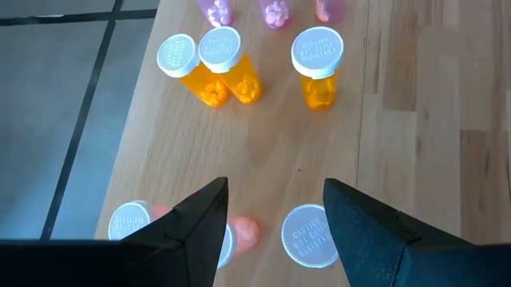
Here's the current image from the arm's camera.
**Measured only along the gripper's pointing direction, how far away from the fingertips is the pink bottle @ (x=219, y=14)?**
5.6 inches from the fingertips.

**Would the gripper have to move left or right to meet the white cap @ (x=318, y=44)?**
Pretty sure it's right.

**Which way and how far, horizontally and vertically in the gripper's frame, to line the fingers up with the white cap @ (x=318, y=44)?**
Go 0.8 inches right and 2.3 inches up.

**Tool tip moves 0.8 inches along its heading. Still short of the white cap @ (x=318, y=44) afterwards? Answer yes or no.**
Yes

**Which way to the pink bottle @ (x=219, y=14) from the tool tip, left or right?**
Pretty sure it's left.

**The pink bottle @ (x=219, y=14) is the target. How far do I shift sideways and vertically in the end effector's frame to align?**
Shift 1.7 inches left and 3.3 inches up.

